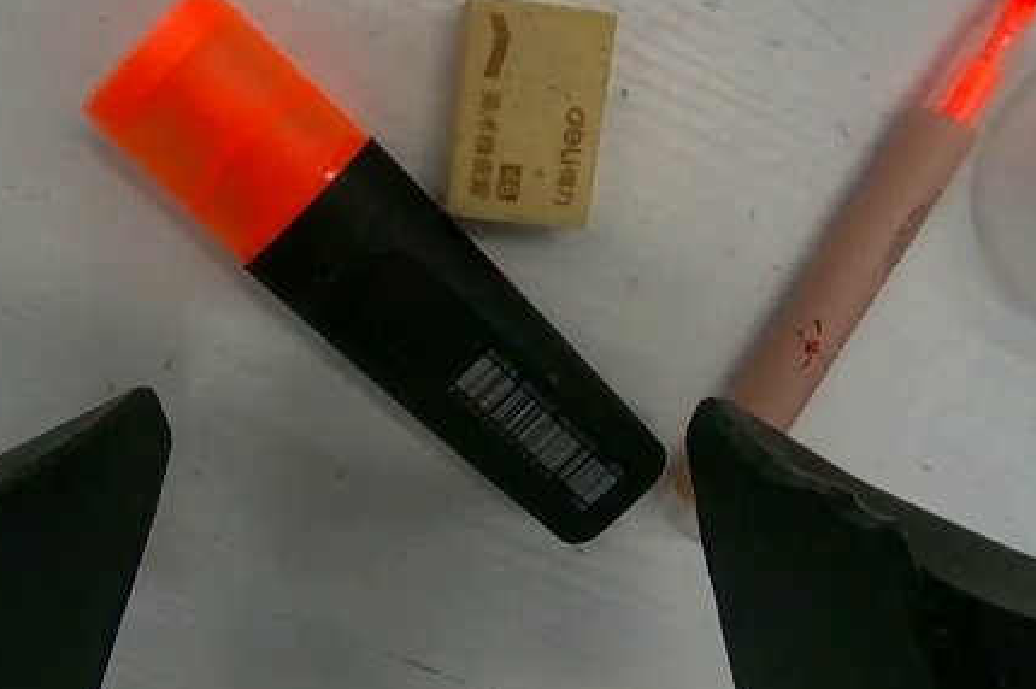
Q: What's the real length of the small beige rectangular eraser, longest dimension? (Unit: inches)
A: 1.3 inches.
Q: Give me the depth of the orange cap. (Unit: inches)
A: 5.2 inches.
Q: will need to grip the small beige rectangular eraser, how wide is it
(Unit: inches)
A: 0.9 inches.
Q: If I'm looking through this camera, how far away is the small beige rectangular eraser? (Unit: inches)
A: 5.4 inches.
